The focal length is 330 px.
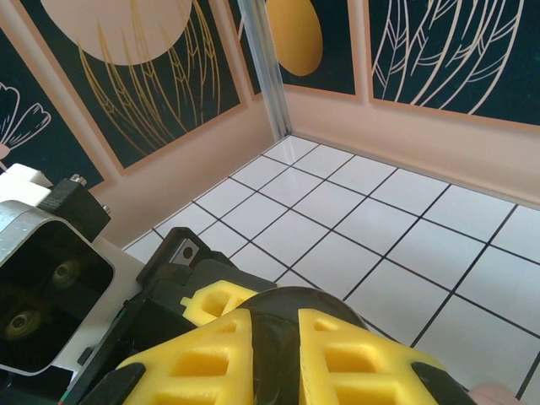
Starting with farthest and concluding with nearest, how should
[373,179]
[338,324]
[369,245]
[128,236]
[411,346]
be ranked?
[128,236]
[373,179]
[369,245]
[411,346]
[338,324]

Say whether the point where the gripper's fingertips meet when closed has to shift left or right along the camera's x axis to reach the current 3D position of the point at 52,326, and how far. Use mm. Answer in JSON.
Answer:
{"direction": "left", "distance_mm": 72}

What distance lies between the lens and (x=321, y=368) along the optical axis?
62mm

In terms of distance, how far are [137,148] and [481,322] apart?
25.29 inches

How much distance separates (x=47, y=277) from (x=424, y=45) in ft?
1.886

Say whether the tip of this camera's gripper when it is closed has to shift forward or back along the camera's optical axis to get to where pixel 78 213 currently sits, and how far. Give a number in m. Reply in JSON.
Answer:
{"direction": "forward", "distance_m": 0.026}

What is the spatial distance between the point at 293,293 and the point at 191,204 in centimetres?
63.3

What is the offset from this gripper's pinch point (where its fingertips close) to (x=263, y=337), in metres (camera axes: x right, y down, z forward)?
(-0.004, 0.003, 0.001)

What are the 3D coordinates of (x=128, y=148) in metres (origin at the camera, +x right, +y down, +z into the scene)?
(-0.282, -0.114, 0.663)

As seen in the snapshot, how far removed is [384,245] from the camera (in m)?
0.505

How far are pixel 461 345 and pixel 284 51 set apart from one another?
651 millimetres

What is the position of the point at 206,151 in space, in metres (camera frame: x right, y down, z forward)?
(-0.148, -0.127, 0.776)

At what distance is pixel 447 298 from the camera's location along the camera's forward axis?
1.368 feet

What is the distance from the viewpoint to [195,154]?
0.760 meters

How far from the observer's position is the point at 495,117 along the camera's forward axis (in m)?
0.489

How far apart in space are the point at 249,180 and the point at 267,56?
11.70 inches

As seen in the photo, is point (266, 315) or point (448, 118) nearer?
point (266, 315)

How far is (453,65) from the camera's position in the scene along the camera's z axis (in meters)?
0.492

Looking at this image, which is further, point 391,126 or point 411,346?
point 391,126

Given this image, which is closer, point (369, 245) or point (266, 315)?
point (266, 315)

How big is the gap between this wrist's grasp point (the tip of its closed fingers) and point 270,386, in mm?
15

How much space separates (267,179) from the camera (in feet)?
2.346

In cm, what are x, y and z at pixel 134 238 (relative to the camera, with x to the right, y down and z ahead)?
(-27.8, 6.6, 68.3)

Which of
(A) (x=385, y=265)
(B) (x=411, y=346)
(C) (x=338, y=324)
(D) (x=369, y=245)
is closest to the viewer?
(C) (x=338, y=324)

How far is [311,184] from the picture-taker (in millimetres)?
664

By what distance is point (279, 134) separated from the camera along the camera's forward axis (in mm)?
893

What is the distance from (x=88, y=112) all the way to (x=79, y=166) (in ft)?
0.330
